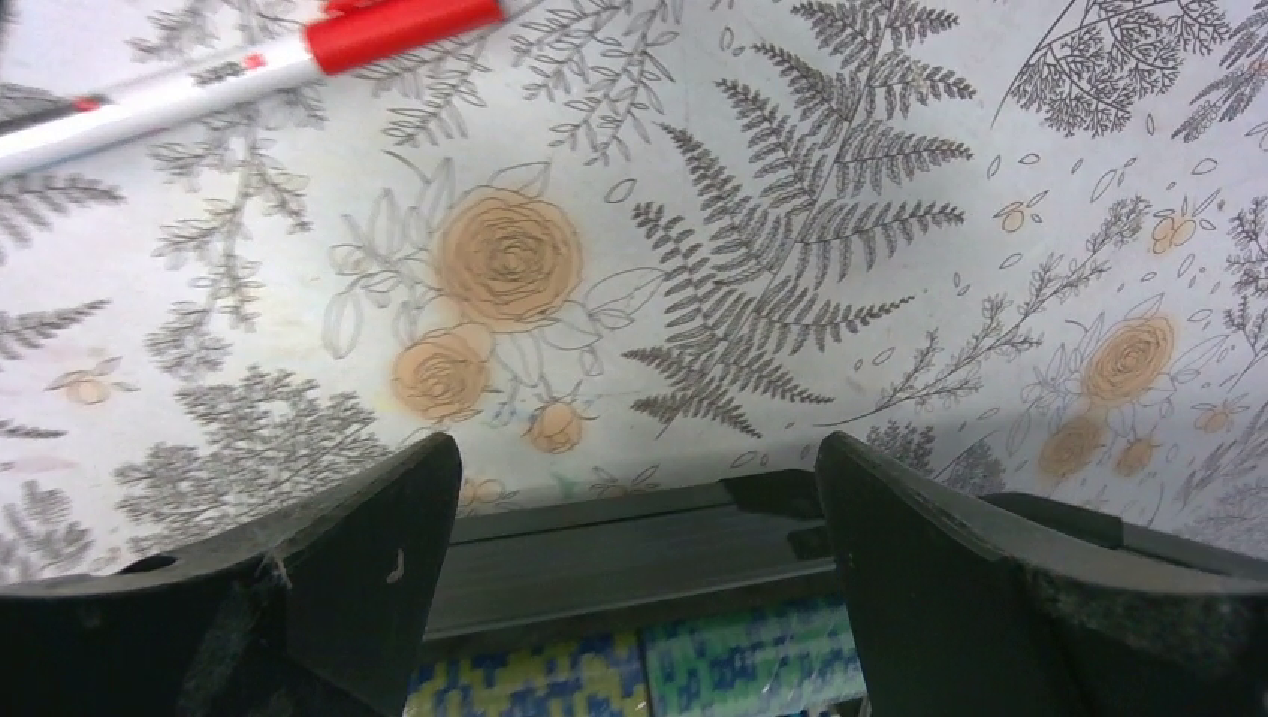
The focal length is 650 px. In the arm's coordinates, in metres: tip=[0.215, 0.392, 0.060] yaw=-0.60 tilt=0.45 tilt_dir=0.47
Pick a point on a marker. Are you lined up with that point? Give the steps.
Marker: at (367, 30)
Where the gripper would land: (598, 345)
Gap right in the picture ≈ -0.049 m
Gap up in the picture ≈ 0.086 m
Picture right, in the arm's axes = (cos(yaw), sin(yaw)) = (cos(-0.60), sin(-0.60)) = (0.825, -0.565)
Picture up, in the arm's axes = (-sin(yaw), cos(yaw)) = (0.565, 0.825)
Move = gap right · picture right + gap up · picture up = -0.049 · (0.825, -0.565) + 0.086 · (0.565, 0.825) = (0.008, 0.099) m
Target = tip + move = (0.215, 0.392) + (0.008, 0.099) = (0.223, 0.491) m
Length of the move = √(0.008² + 0.099²) = 0.099 m
Lined up (within 0.02 m)? 0.099 ≥ 0.02, so no
